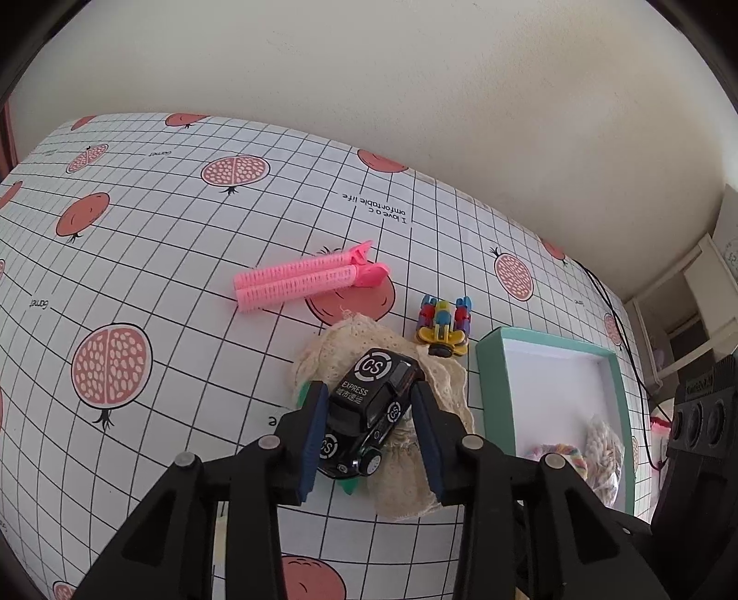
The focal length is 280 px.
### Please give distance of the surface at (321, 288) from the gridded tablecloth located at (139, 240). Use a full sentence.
Between the surface at (321, 288) and the gridded tablecloth located at (139, 240), the distance is 17.3 centimeters.

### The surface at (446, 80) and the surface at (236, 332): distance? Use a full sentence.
Measured in 3D, the distance from the surface at (446, 80) to the surface at (236, 332) is 37.5 centimeters.

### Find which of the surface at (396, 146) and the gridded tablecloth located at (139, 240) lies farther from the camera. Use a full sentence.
Seen from the camera, of the surface at (396, 146) and the gridded tablecloth located at (139, 240) the further one is the surface at (396, 146).

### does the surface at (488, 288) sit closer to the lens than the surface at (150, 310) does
No

